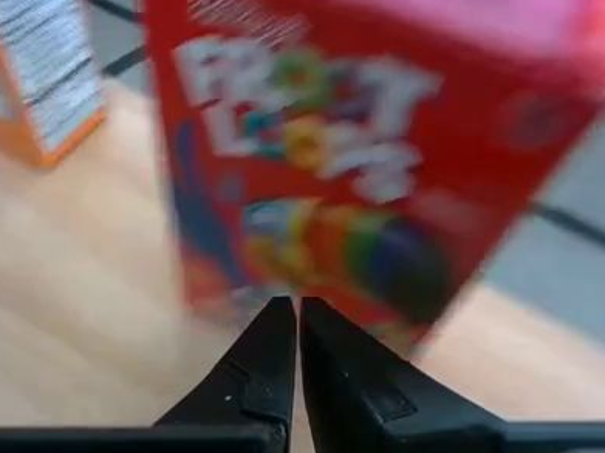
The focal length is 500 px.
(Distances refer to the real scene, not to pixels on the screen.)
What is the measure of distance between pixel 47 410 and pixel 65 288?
0.140 feet

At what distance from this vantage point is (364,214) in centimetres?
9.5

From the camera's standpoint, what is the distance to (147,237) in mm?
186

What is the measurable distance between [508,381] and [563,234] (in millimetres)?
1495

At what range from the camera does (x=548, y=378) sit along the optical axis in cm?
16.9

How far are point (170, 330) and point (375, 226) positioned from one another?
0.313 feet

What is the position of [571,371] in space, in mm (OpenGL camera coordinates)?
(88, -48, -172)

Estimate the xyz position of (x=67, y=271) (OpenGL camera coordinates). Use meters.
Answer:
(-0.084, -0.016, -0.173)

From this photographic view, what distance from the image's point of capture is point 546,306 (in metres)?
1.35

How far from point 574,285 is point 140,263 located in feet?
4.77

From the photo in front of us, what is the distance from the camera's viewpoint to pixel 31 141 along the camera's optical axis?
0.18 metres

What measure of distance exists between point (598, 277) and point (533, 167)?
1.55 meters

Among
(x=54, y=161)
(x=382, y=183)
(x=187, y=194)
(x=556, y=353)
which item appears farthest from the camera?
(x=54, y=161)

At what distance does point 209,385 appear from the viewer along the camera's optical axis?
67 mm

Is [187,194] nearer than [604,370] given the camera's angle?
Yes

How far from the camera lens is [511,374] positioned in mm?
168

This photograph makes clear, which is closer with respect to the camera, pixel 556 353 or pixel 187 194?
pixel 187 194

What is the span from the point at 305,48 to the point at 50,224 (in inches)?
5.85

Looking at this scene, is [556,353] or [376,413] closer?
[376,413]

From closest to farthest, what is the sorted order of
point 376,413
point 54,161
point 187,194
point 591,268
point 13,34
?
point 376,413 → point 187,194 → point 13,34 → point 54,161 → point 591,268

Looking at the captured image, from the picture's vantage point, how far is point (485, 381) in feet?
0.54

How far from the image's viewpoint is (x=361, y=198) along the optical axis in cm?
9.3

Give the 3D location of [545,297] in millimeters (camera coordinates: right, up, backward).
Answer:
(630, -187, -1365)
